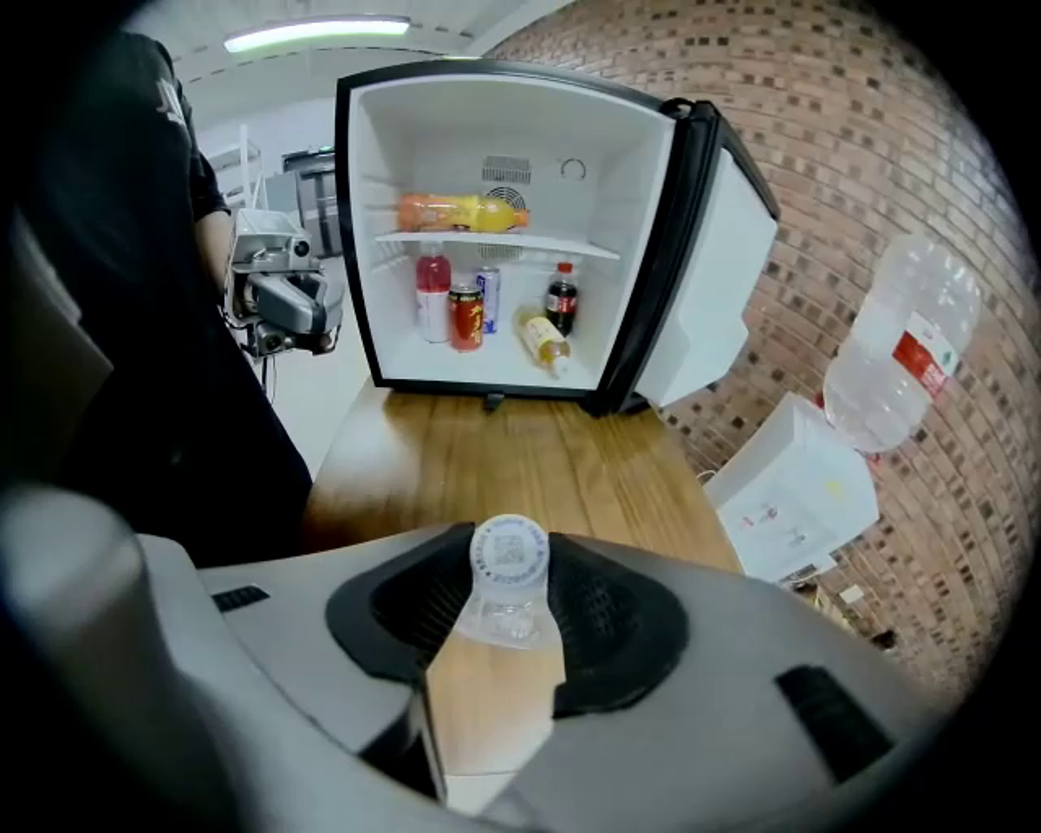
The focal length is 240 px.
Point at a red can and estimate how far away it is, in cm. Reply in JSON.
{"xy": [464, 296], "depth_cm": 39.3}
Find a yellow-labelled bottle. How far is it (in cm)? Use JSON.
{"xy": [420, 212], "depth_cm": 31.2}
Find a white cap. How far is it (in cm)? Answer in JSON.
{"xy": [508, 545], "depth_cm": 9.4}
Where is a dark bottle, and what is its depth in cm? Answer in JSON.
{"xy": [561, 296], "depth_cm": 46.9}
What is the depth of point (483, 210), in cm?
33.0
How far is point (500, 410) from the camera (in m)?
0.441
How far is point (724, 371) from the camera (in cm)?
48.4
